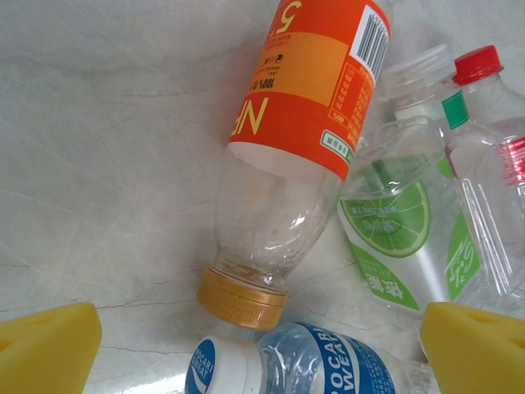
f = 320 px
Discarding the one that sits higher in the picture, which of the Pocari Sweat bottle located at (x=299, y=357) or the orange-label bottle located at (x=310, y=89) is kept? -> the Pocari Sweat bottle
If the items were numbered upward starting from the bottom of the picture, which of the orange-label bottle located at (x=310, y=89) or the Pocari Sweat bottle located at (x=299, y=357) gets the larger number? -> the orange-label bottle
